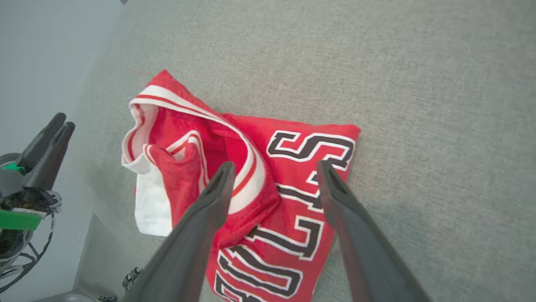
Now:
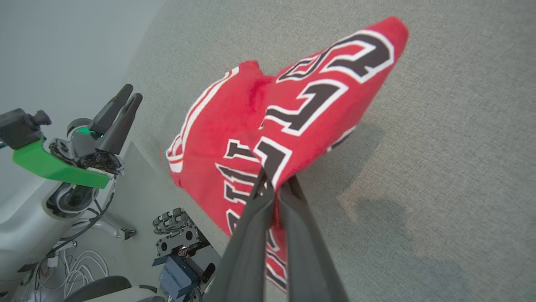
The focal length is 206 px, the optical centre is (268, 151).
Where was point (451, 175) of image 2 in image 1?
[384, 145]
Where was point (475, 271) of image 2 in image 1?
[442, 250]
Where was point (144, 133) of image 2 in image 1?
[87, 180]
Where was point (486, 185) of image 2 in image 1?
[424, 145]
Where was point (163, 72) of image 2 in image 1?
[102, 113]
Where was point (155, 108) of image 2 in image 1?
[96, 151]
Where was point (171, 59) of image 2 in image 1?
[107, 99]
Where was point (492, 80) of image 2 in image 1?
[400, 38]
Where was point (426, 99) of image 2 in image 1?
[341, 74]
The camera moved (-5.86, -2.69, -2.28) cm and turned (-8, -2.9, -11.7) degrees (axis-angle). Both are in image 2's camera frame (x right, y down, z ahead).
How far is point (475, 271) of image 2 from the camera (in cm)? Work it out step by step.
Same point in image 1: (442, 250)
Lens distortion: too large to triangulate
Depth ~ 15.1 cm
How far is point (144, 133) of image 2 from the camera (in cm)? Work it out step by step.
Same point in image 1: (87, 180)
Lens distortion: too large to triangulate
Depth ~ 37.8 cm
